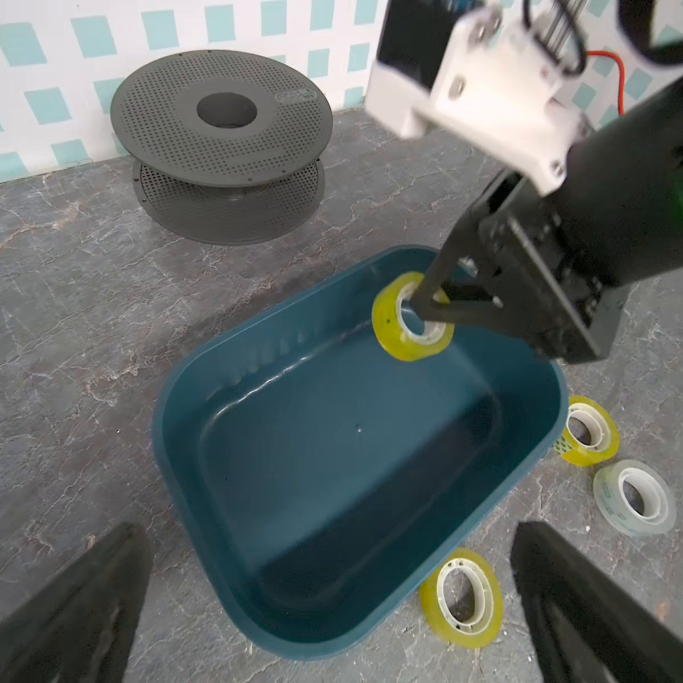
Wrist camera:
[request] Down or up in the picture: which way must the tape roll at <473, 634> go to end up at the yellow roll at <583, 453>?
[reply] up
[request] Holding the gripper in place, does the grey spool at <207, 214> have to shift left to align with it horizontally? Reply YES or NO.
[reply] NO
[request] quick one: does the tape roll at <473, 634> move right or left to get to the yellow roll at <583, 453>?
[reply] right
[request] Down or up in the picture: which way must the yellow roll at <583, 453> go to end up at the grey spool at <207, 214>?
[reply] up
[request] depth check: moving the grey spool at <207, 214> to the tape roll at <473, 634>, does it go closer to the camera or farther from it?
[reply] closer
